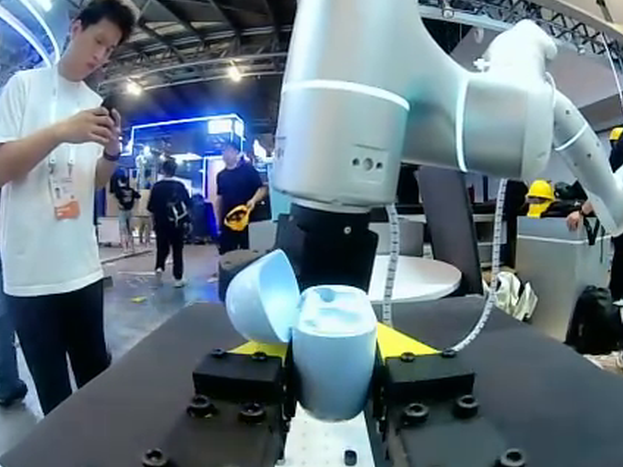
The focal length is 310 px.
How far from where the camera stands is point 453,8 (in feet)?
8.854

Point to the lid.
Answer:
(265,297)

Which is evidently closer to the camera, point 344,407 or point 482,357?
point 344,407

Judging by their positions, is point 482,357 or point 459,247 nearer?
point 482,357

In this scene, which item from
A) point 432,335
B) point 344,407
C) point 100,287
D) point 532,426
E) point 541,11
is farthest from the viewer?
point 541,11

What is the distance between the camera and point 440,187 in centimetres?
114.4

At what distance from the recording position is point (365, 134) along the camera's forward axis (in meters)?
0.183

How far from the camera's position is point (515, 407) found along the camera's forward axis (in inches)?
9.57

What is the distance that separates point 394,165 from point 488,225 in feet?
8.941

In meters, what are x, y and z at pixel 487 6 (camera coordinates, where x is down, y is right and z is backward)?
(-2.776, 2.139, -2.585)

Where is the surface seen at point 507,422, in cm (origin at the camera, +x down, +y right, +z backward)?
(19.9, 19.2, -22.4)

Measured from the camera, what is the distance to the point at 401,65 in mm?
176

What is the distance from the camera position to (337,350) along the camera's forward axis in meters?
0.090

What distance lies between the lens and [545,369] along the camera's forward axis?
295mm

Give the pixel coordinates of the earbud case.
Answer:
[337, 364]

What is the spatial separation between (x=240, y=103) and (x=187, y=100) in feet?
4.344

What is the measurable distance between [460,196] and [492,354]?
68.8 centimetres

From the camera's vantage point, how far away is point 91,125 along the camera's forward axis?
0.581 m

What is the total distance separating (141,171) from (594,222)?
7.628 metres
